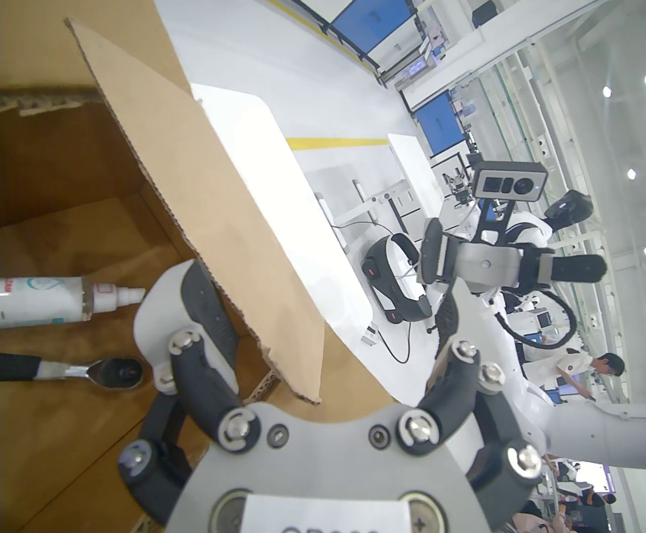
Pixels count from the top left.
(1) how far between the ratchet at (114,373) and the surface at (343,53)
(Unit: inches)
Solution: 176.9 inches
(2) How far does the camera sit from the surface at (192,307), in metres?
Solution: 0.084 metres
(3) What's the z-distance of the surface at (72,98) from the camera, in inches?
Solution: 5.1 inches
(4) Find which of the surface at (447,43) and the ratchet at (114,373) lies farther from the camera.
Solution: the surface at (447,43)
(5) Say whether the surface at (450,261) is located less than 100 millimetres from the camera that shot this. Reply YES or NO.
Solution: NO
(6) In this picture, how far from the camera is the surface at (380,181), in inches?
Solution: 112.0 inches
